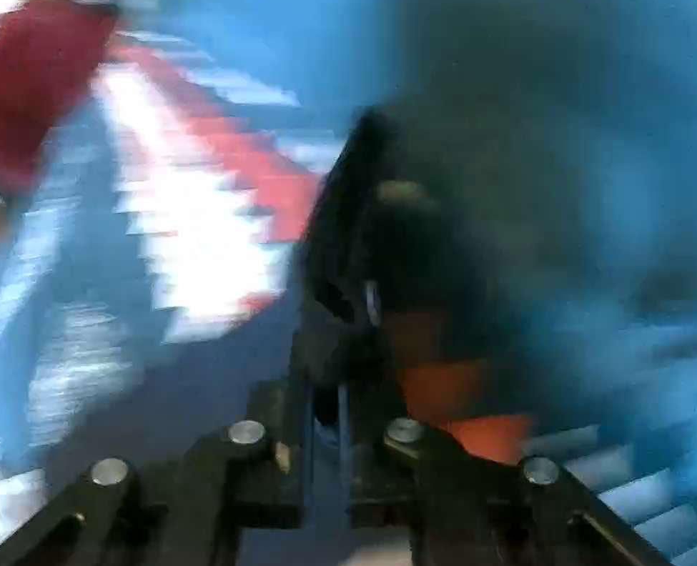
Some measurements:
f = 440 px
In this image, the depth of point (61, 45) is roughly 917mm.
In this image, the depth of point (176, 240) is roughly 290mm.
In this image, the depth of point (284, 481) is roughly 72mm.
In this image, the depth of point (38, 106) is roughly 991mm.
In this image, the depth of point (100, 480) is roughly 63mm.
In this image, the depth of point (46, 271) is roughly 517mm.
